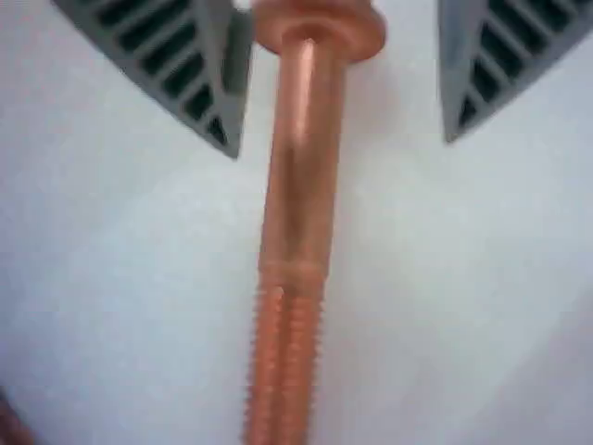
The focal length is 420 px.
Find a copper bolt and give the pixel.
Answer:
[296, 232]

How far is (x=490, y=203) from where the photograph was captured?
0.14 metres

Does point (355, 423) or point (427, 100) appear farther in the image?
point (355, 423)

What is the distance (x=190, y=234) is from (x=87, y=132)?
0.04m

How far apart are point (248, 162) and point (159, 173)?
0.03 m

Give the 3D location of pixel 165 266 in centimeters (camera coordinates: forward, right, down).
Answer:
(14.6, -4.2, 1.7)

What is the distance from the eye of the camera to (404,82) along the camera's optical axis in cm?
12.4

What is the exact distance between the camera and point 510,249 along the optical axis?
146 mm

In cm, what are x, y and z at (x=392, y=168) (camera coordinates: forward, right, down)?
(13.4, 3.4, -1.6)

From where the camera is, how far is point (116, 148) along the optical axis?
131 mm

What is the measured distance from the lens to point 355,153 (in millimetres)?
132

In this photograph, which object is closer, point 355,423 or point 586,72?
point 586,72

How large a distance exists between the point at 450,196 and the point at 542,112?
36 millimetres

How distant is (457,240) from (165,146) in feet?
0.33

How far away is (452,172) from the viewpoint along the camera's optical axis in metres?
0.14

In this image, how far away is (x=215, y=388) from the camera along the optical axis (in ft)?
0.55

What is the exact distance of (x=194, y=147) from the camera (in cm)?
13.1
